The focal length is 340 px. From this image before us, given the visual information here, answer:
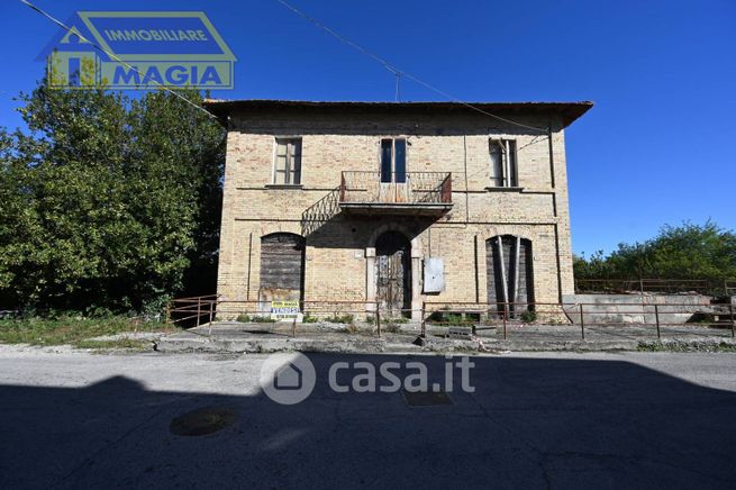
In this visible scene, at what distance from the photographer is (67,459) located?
313 cm

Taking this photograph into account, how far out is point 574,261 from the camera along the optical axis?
77.9ft

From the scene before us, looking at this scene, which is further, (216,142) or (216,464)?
(216,142)

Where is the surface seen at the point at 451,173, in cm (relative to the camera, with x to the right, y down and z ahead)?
(295, -253, 1190)

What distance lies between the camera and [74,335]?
9.14 m

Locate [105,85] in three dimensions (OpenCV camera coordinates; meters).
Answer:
(-11.22, -6.78, 14.32)

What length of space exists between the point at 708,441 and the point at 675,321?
10623 millimetres

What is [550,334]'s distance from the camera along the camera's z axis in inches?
363

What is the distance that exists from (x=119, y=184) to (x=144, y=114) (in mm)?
5279

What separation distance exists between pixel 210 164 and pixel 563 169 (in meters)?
14.5

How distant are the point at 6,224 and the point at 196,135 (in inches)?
286

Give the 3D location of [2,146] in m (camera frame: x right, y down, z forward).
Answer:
(-13.53, -3.64, 12.44)

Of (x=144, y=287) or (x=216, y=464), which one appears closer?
(x=216, y=464)

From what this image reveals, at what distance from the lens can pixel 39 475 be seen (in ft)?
9.38

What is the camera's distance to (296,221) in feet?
39.0

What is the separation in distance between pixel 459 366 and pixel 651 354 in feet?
16.1

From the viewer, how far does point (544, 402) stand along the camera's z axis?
15.4 feet

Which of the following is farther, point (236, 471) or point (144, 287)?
point (144, 287)

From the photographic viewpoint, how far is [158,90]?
15008 millimetres

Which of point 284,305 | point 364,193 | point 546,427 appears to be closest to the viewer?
point 546,427

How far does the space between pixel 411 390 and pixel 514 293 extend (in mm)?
7889

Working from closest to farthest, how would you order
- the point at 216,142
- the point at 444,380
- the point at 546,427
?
the point at 546,427
the point at 444,380
the point at 216,142

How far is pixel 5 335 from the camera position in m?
8.95
